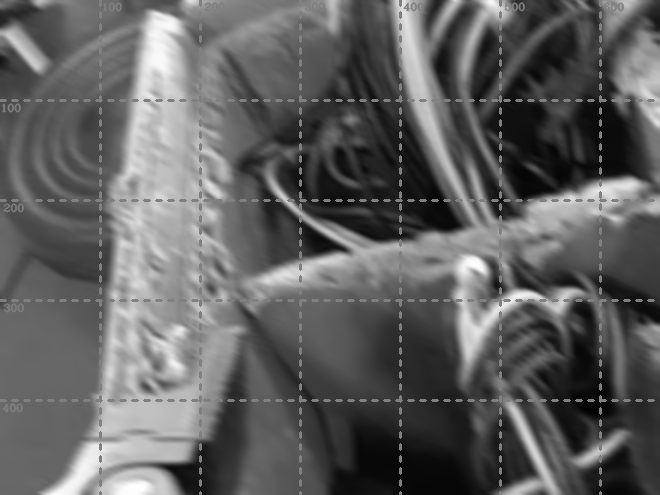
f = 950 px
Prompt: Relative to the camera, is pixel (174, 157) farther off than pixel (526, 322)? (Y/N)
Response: Y.

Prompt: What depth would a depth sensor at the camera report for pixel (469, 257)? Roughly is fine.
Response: 184 mm.

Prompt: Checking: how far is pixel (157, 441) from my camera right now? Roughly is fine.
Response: 123 mm.

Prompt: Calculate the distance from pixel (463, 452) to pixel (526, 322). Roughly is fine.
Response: 75 mm.

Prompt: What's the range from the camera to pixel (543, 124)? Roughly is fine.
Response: 211 mm.

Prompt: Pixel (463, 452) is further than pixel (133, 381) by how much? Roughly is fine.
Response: 62 mm.

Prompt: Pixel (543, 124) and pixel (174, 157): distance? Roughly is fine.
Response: 81 mm.

